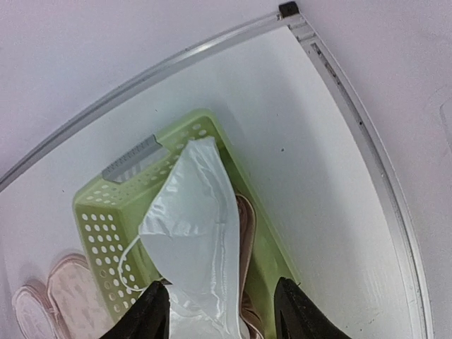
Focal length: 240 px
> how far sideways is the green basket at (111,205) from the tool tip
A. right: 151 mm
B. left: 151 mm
B
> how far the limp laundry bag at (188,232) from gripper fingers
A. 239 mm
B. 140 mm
B
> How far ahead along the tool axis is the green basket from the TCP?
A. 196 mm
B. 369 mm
A
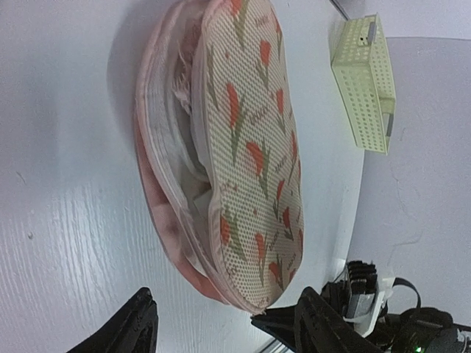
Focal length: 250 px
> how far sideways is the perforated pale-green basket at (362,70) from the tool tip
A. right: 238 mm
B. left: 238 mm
A
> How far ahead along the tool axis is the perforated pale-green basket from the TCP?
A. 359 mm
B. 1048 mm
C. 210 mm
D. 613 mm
A
